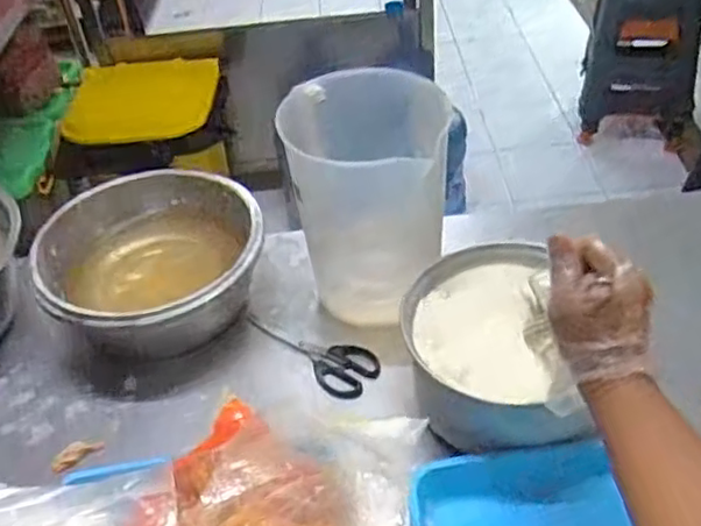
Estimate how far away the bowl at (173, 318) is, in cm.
96.7
